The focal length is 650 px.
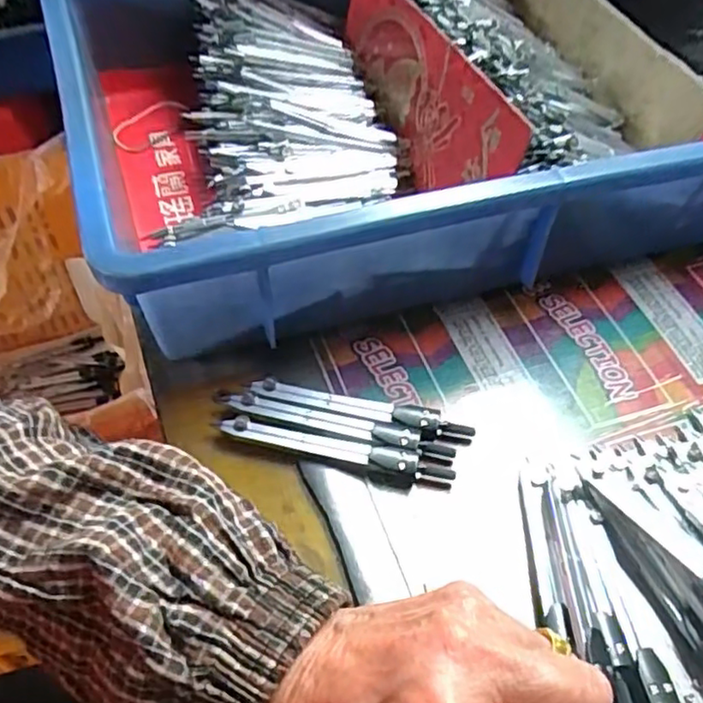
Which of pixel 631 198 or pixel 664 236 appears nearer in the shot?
pixel 631 198

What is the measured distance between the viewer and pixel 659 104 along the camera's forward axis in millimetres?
399

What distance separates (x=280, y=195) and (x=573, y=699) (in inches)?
12.79

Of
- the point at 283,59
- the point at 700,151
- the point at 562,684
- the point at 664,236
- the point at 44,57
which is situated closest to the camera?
the point at 562,684

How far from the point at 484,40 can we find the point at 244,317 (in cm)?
21.6

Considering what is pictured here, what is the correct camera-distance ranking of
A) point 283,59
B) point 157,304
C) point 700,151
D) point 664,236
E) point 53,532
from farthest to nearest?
point 283,59 → point 664,236 → point 700,151 → point 157,304 → point 53,532

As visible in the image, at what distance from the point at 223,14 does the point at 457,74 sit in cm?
17.2

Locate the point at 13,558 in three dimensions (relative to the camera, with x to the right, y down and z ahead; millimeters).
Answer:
(-120, 75, 226)

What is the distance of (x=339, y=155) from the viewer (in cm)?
43.4

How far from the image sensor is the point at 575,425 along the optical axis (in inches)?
12.84

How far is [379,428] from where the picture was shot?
1.038ft

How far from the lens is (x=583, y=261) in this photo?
1.293ft

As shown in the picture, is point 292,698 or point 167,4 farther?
point 167,4

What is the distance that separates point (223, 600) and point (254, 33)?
0.381 meters

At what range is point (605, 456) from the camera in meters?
0.305

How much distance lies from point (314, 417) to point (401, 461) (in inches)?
1.93

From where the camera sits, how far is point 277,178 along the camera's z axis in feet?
1.359

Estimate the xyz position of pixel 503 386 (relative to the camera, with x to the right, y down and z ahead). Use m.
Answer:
(0.080, 0.021, 0.343)

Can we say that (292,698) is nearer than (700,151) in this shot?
Yes

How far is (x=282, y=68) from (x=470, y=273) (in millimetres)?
199

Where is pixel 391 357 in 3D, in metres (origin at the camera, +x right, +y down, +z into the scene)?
(0.022, 0.007, 0.357)

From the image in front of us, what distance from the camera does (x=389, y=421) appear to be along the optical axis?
320mm

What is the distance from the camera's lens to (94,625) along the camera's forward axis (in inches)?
8.68
